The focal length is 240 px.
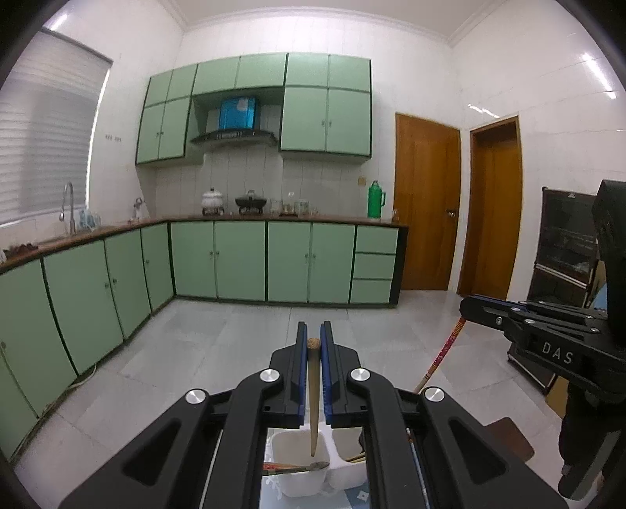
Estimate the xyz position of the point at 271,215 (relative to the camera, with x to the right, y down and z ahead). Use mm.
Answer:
(-355, -430, 1995)

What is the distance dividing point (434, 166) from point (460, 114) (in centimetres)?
90.6

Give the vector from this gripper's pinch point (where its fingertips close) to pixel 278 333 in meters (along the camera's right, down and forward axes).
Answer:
(-0.250, 0.452, 1.541)

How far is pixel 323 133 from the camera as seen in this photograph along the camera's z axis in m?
1.817

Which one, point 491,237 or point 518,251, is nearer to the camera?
point 518,251

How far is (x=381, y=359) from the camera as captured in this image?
1.406 m

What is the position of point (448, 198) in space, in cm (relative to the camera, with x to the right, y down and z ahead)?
(159.0, -79.0, 241.7)

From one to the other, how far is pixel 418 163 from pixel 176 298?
114.99 inches

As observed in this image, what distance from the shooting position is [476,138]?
2.060 m

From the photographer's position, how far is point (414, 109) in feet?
6.984

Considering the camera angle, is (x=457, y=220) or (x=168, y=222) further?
(x=457, y=220)

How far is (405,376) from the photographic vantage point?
4.046ft

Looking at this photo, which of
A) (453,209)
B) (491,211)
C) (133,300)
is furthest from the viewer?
(453,209)

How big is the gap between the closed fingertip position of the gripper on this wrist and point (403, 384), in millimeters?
1319

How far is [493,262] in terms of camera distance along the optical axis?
2.067 meters

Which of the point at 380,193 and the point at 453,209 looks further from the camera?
the point at 453,209

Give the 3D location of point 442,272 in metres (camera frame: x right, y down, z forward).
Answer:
(1.590, 0.081, 2.652)

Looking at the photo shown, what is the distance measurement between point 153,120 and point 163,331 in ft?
6.652

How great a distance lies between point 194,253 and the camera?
6.465 ft

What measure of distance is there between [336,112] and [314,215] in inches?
37.86

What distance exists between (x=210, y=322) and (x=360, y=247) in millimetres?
1371

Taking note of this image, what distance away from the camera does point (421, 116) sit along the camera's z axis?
2151 millimetres

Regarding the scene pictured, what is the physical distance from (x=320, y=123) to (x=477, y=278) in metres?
2.408

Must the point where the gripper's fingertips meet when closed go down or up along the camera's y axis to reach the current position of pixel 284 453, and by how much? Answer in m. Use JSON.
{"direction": "down", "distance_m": 0.201}

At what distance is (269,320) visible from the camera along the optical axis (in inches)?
72.80

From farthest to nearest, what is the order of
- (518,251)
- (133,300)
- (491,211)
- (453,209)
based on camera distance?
(453,209)
(491,211)
(518,251)
(133,300)

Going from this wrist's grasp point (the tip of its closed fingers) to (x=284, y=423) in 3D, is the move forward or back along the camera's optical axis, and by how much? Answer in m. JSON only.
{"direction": "back", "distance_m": 0.066}
